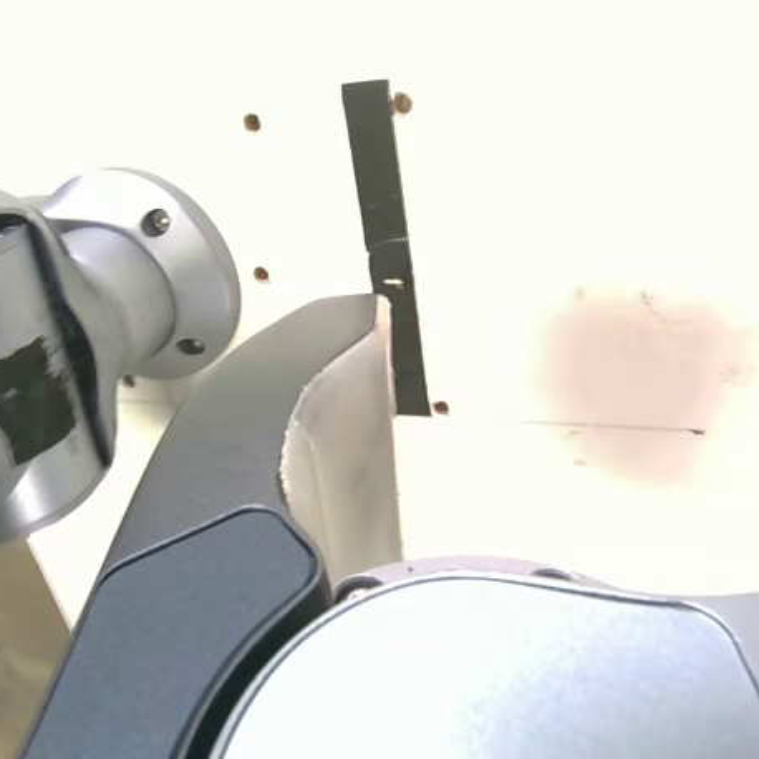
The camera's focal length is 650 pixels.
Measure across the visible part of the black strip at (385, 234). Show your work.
True size ≈ 14.8 cm
Edge pixels: (364, 83), (412, 414)
Size in pixels = √((412 − 364)² + (414 − 83)²) = 334 px
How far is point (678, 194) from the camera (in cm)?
23.4
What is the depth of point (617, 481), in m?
0.30
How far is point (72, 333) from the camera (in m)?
0.23
